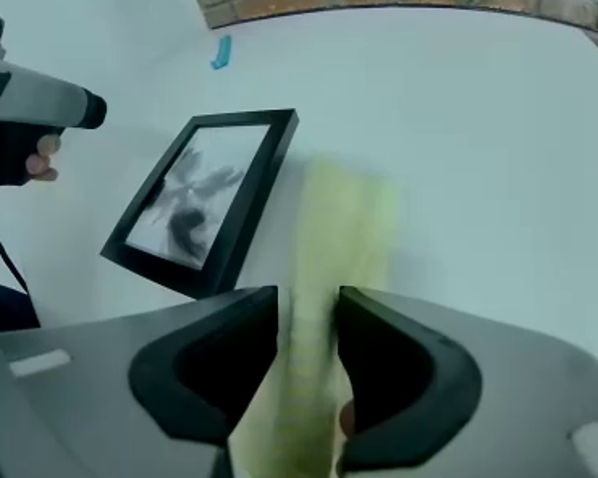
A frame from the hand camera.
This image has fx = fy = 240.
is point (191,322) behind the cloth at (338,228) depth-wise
no
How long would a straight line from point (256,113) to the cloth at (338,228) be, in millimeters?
127 mm
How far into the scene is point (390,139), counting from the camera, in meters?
0.150 m
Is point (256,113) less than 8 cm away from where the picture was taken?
no
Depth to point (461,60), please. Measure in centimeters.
16.9 cm
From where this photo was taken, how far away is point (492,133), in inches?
5.1 in
